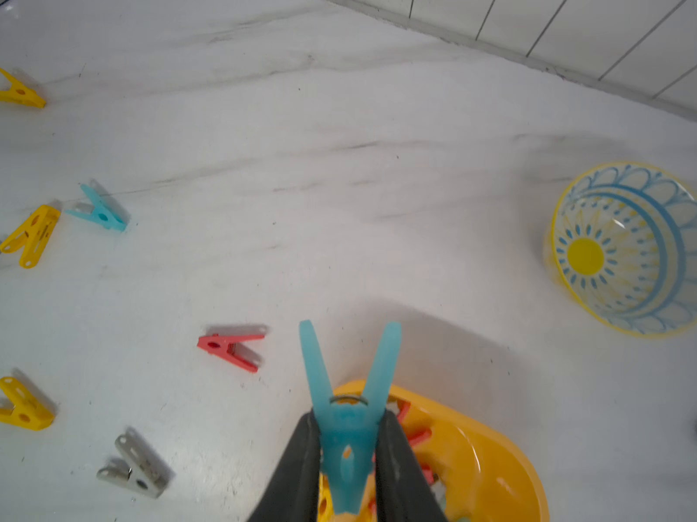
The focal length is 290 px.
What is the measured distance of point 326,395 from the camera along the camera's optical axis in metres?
0.092

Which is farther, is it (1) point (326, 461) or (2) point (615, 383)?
(2) point (615, 383)

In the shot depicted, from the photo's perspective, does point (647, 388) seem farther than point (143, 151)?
No

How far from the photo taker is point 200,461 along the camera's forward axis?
0.248 meters

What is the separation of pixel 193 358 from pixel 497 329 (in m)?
0.272

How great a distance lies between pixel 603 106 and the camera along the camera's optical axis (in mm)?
293

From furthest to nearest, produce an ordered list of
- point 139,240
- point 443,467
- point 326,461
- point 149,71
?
point 149,71 → point 139,240 → point 443,467 → point 326,461

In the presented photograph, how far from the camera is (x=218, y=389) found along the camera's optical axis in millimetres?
257

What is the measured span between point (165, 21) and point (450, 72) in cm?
31.1

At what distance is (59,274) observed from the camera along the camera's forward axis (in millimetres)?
276

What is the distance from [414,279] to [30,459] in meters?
0.362

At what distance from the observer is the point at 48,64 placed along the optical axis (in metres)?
0.313

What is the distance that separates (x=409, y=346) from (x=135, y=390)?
0.799 feet

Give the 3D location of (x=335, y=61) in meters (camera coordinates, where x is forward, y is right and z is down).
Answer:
(0.307, -0.014, -0.195)

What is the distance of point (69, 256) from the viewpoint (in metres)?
0.279

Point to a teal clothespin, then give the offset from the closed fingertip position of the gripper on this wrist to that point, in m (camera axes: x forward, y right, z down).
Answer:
(317,361), offset (0.005, -0.012, -0.019)

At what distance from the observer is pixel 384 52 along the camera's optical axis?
0.307 metres

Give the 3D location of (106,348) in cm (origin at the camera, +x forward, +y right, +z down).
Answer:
(26.4, -21.7, 7.4)
